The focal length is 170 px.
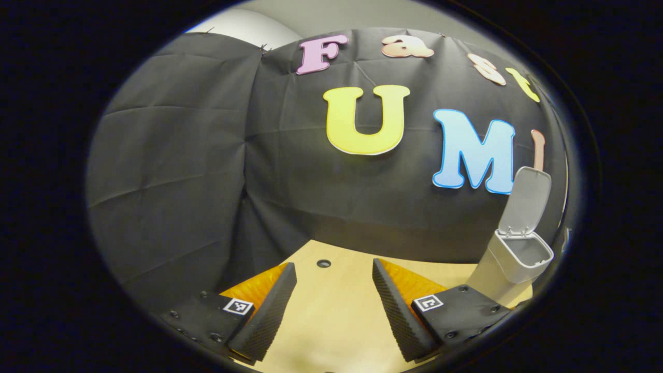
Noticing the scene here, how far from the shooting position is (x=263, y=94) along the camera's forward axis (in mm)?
748

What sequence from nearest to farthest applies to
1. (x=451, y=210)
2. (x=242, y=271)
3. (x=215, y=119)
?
(x=451, y=210), (x=215, y=119), (x=242, y=271)

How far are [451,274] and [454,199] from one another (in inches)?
14.45

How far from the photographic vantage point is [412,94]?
47.2cm

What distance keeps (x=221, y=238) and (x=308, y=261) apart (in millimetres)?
525

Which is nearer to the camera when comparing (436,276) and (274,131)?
(436,276)

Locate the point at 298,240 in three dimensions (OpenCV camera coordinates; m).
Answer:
(-0.176, 0.284, 0.810)

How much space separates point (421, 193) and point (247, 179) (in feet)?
2.908

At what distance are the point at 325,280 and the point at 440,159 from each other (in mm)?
638

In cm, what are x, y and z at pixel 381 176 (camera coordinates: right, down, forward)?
(17.8, -6.1, 58.4)

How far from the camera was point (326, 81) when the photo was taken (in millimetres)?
596

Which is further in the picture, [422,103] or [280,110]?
[280,110]

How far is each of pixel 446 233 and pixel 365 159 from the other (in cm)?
43.7

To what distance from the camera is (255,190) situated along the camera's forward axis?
2.823 ft

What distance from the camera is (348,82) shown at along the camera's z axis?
1.830 ft

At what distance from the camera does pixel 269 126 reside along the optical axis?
752 mm

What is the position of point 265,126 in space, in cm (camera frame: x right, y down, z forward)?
(-35.1, -38.9, 76.4)

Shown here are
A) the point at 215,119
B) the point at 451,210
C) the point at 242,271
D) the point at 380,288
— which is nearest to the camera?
the point at 380,288

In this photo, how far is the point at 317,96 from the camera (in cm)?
62.4

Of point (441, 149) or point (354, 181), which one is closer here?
point (441, 149)

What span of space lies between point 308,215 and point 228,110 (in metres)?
0.762

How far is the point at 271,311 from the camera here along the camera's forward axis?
0.228 feet

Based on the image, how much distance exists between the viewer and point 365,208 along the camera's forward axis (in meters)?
0.626
